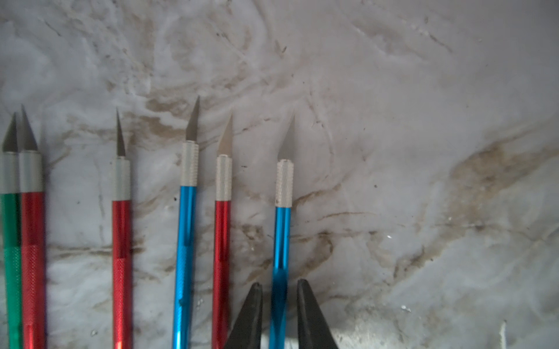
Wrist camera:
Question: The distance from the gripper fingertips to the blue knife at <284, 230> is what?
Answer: 1.1 in

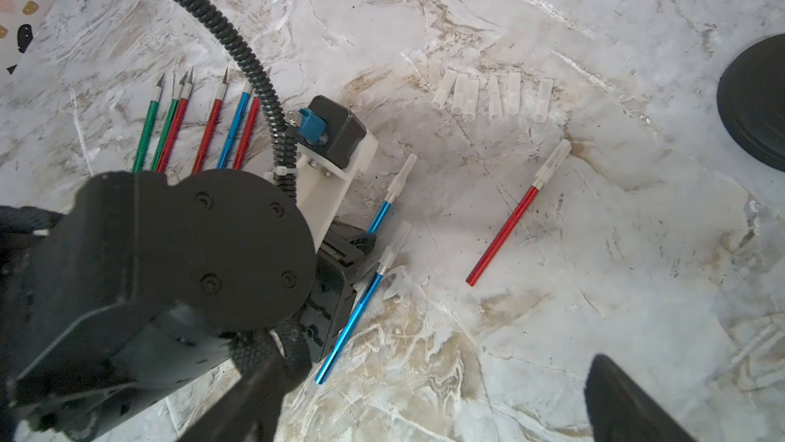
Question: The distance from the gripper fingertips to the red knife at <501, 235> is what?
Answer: 8.2 in

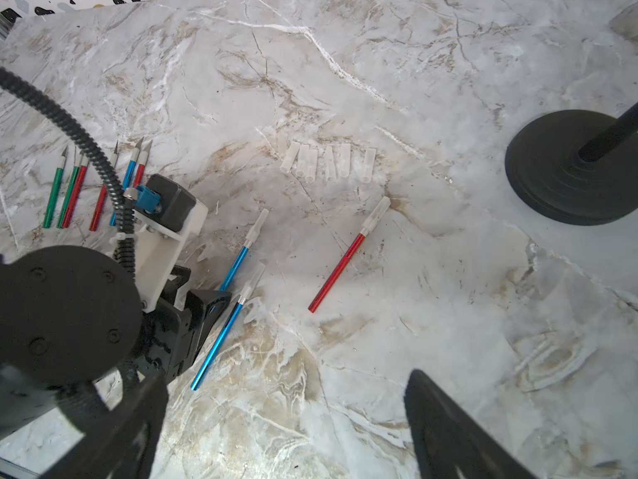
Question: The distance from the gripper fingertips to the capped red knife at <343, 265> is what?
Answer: 8.3 in

